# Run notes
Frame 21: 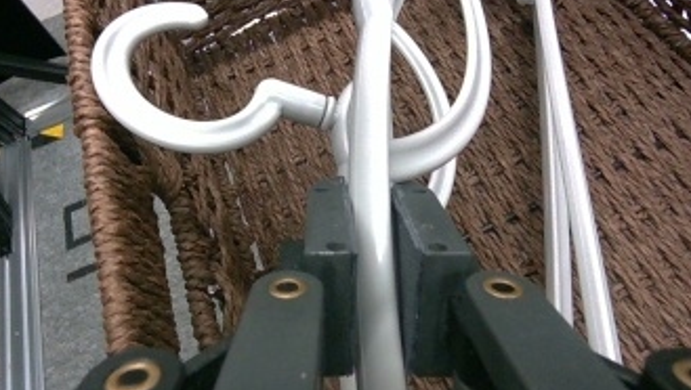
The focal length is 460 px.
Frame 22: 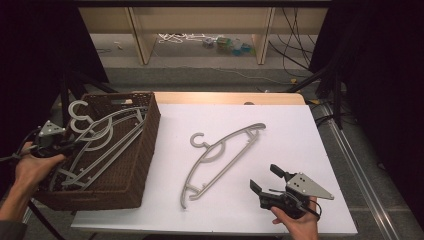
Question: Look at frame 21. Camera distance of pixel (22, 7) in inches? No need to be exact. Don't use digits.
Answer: Forty-one inches

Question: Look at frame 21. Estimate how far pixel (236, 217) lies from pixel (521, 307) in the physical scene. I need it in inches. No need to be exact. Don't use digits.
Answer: Seven inches

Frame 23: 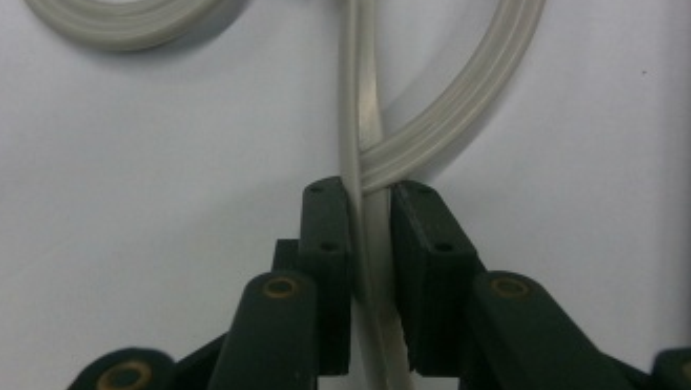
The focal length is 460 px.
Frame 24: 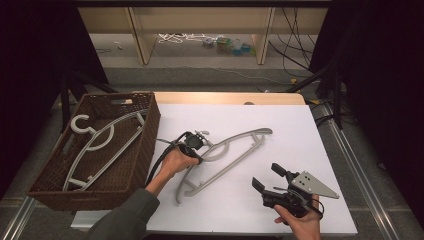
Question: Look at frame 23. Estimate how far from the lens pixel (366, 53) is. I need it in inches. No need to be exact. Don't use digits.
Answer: Four inches

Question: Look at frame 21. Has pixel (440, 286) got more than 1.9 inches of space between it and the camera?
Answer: Yes

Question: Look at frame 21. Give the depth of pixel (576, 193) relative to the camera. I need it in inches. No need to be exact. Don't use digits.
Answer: Seven inches

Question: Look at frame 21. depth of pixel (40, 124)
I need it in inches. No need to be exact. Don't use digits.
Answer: Forty-eight inches

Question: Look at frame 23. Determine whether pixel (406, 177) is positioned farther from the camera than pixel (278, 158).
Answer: No

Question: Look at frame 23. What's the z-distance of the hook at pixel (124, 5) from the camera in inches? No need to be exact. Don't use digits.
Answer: Five inches

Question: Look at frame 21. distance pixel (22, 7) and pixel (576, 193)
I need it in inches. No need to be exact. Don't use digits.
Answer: Fifty-one inches

